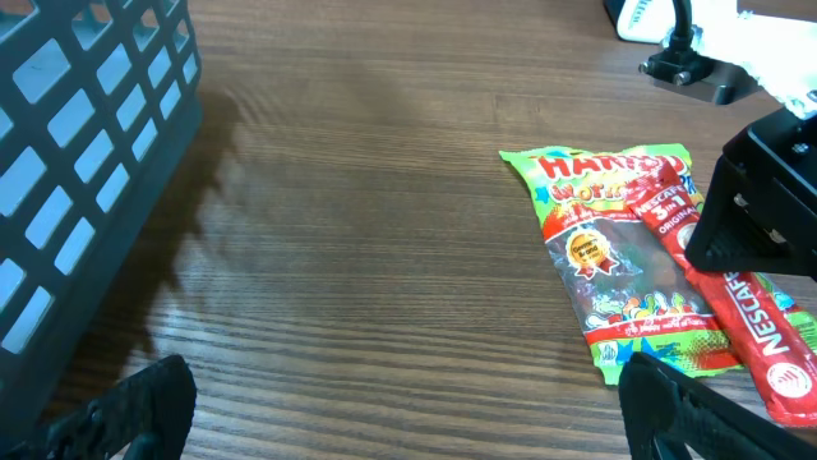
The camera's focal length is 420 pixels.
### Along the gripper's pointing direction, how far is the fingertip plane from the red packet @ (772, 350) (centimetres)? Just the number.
8.4

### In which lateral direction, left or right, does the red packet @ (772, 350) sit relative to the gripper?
right

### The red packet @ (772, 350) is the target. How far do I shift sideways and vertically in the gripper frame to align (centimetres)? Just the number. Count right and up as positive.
(17.8, -6.8)

